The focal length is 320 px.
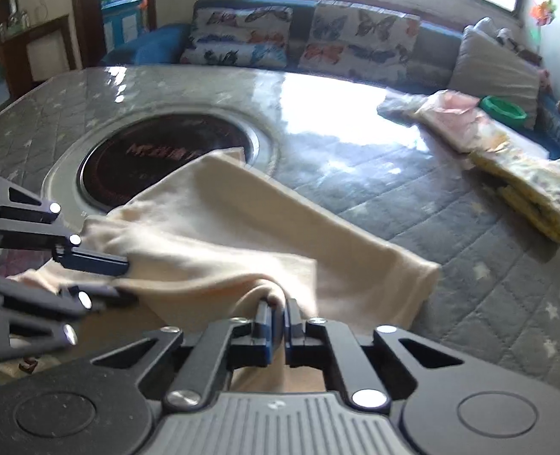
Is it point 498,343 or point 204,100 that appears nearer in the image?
point 498,343

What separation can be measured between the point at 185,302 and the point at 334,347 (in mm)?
119

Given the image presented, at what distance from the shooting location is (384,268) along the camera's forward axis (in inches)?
9.48

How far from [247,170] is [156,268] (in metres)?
0.15

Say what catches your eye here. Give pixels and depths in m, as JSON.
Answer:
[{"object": "round black inset", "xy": [162, 156], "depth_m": 0.376}]

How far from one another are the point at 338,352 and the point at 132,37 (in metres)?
4.05

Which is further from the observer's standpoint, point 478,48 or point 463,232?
point 478,48

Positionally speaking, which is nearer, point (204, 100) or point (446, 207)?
point (446, 207)

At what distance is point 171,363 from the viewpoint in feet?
0.25

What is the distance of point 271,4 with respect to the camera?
5.199 feet

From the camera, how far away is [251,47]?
1.58 metres

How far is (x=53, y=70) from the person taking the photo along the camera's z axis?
2224mm

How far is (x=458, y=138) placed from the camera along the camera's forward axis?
41.5 centimetres

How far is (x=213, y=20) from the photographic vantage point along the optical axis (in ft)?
5.27

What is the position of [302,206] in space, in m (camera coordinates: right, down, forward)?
(0.020, -0.018, 0.279)

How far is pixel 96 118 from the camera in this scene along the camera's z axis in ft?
1.46

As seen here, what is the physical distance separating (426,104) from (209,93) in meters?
0.38

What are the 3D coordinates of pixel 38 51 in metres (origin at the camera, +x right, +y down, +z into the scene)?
(-2.389, -1.754, 2.062)
